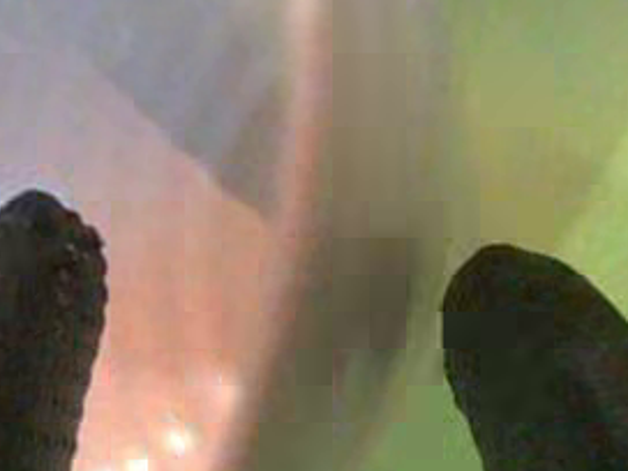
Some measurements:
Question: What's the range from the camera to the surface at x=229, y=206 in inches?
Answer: 7.5 inches

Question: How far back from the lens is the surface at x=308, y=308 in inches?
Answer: 3.6 inches

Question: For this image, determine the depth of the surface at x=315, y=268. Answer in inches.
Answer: 3.6 inches

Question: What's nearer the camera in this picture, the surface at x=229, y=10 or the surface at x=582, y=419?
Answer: the surface at x=582, y=419

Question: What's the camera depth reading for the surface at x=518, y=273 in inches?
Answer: 3.7 inches

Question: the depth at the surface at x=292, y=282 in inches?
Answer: 3.5 inches

